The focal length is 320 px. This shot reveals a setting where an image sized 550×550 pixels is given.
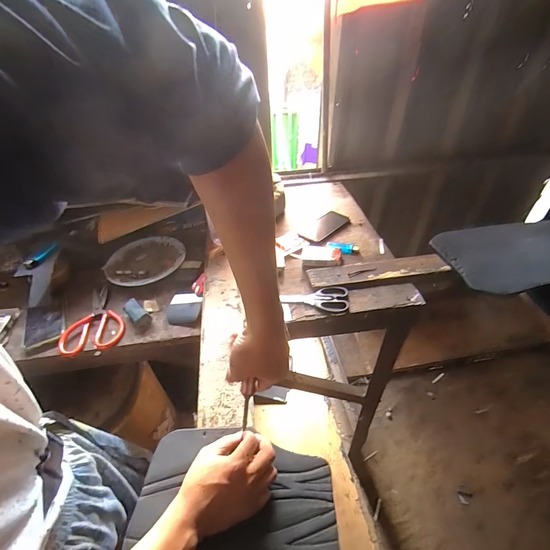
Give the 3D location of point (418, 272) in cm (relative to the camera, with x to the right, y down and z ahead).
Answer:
(32.3, -0.4, 72.1)

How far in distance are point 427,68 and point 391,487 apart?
4.578 ft

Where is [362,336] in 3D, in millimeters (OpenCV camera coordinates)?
(404, 286, 1464)

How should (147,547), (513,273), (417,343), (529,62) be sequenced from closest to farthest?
(147,547) → (513,273) → (529,62) → (417,343)

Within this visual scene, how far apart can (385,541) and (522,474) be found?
0.538 metres

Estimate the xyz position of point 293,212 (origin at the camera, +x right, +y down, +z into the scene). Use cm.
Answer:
(5.4, -18.5, 95.7)

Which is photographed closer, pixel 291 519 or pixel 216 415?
pixel 291 519

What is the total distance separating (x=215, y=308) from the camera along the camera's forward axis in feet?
2.106

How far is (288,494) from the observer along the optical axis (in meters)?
0.402

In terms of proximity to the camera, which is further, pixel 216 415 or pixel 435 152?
pixel 435 152

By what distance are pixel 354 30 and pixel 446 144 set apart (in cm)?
54.0

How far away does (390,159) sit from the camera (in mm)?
1214

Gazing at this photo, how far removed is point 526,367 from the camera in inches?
52.74

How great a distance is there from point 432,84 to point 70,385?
1.520 meters

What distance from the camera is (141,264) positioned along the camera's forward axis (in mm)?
798

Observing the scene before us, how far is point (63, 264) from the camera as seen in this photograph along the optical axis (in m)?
0.761

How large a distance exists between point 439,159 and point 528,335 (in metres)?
0.882

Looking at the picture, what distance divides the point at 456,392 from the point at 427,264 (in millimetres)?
885

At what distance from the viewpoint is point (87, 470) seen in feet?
1.367

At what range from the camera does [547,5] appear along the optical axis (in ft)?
3.387

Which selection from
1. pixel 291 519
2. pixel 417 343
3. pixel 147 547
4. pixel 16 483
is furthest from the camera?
pixel 417 343

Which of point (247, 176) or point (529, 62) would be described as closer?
point (247, 176)

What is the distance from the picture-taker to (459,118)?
1.179 m
